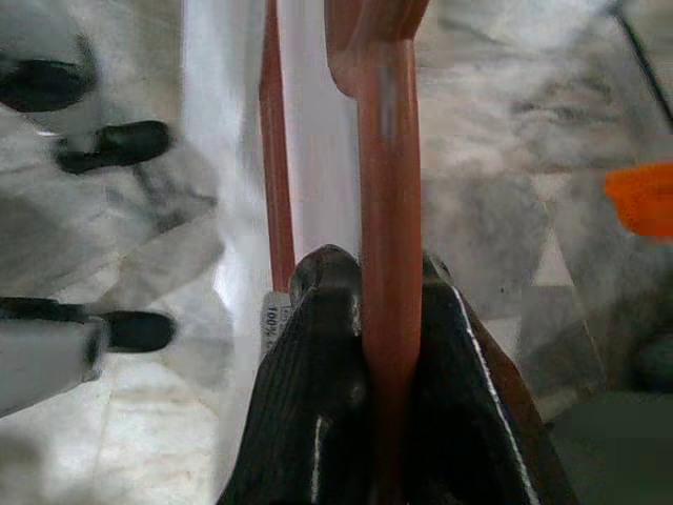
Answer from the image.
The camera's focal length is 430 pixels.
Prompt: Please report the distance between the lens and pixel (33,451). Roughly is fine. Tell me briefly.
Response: About 61cm from the camera.

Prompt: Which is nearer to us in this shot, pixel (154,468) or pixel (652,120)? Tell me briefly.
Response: It looks like pixel (154,468) is nearer.

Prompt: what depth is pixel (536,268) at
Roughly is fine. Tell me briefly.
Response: 87cm.

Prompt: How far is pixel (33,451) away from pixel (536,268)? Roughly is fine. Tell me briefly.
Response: Around 92cm.

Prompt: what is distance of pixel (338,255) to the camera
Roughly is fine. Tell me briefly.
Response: Its depth is about 9cm.

